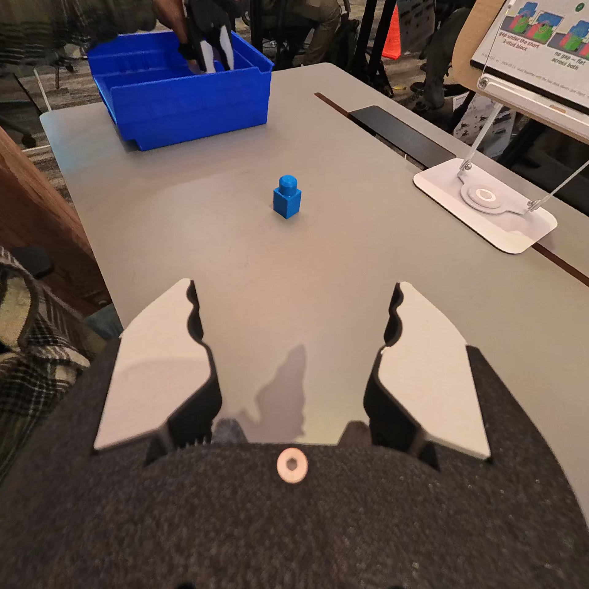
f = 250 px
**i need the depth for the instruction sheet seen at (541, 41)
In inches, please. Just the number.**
12

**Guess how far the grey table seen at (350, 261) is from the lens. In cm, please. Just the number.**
36

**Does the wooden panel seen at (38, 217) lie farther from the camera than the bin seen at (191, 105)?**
Yes.

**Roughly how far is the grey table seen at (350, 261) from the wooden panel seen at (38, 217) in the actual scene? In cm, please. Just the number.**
80

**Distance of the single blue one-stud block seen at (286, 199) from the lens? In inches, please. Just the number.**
14

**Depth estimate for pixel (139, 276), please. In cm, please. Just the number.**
32

